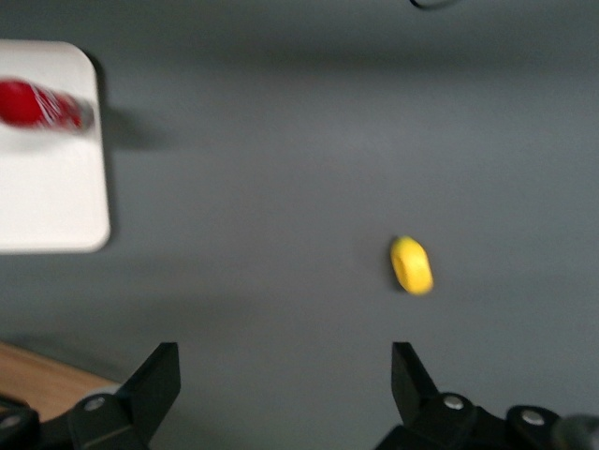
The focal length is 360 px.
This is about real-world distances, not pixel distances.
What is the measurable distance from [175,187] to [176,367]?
39.4cm

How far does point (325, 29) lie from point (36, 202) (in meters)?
0.453

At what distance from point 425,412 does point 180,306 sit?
0.486 meters

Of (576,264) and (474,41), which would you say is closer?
(474,41)

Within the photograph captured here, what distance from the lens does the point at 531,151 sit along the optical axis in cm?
54.9

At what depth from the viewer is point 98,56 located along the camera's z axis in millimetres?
459

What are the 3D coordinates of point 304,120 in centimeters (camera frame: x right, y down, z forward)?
(0.1, -14.6, 50.2)

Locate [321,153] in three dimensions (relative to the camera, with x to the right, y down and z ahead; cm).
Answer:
(2.5, -10.3, 51.3)

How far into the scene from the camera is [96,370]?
1.722 feet

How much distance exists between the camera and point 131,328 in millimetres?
521

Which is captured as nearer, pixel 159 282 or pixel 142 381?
pixel 142 381

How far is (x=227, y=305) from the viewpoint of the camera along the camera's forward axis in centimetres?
53.2

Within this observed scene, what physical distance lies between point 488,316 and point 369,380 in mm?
221

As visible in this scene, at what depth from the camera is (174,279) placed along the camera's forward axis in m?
0.517

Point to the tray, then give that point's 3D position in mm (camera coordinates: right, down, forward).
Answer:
[56,187], at (-330, -50, 477)

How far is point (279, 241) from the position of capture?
52.6 cm

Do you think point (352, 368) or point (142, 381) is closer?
point (142, 381)

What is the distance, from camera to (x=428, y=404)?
0.096m

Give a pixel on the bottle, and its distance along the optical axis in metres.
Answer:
[39, 105], 0.375 metres
